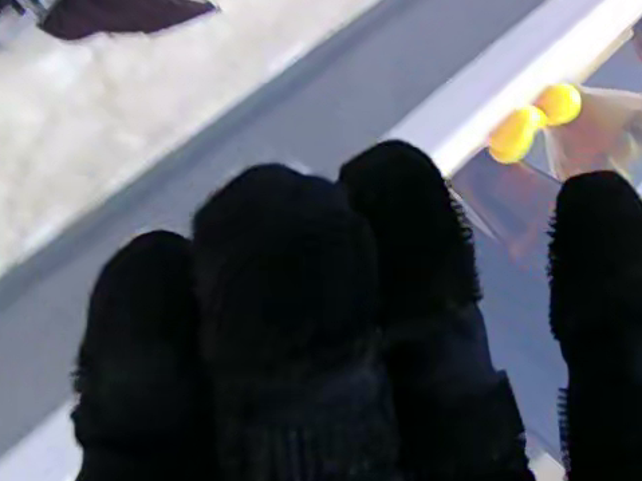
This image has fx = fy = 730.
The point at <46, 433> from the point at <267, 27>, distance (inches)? Just about 10.3 in.
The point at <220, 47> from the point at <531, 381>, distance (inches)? Just about 10.7 in.
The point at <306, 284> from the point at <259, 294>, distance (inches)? Just about 0.2 in.
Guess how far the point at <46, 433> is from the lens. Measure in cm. 42.3 cm or so.
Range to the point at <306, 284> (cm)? Somewhere near 7.9 cm.
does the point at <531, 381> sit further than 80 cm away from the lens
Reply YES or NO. NO
